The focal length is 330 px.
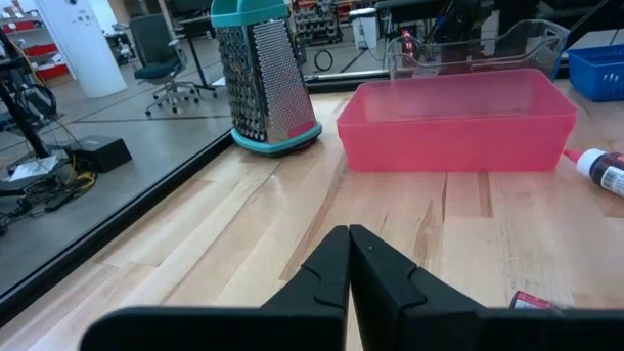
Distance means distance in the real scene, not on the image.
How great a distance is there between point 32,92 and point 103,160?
28.33 inches

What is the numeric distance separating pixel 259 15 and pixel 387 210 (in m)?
0.294

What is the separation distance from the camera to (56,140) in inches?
137.41

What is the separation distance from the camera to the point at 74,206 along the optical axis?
8.250 feet

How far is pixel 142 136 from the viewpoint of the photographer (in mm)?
3649

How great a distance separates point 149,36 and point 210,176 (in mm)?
3677

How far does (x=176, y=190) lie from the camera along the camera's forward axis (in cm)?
47.0

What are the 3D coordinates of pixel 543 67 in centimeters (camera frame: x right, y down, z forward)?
(35.3, -16.5, 49.4)

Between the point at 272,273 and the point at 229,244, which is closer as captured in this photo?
the point at 272,273

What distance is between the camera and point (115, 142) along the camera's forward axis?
305.7 cm

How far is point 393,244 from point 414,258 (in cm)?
2.5

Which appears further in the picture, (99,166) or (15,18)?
(15,18)

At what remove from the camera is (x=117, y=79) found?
4.830 metres

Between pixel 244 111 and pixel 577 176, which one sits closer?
pixel 577 176

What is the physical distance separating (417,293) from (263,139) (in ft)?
1.482

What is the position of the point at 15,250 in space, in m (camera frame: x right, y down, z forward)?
(-1.885, 0.476, 2.124)

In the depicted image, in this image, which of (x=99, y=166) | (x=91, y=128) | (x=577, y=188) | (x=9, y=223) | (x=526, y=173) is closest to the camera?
(x=577, y=188)

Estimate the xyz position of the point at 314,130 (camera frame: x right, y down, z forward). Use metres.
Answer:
(0.004, -0.069, 0.514)

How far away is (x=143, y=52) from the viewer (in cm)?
348.1

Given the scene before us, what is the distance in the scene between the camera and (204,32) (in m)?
3.776

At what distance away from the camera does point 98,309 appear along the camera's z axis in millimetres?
295

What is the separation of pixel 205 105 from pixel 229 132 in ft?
13.056

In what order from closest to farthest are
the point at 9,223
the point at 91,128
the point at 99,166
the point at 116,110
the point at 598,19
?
the point at 598,19
the point at 9,223
the point at 99,166
the point at 91,128
the point at 116,110
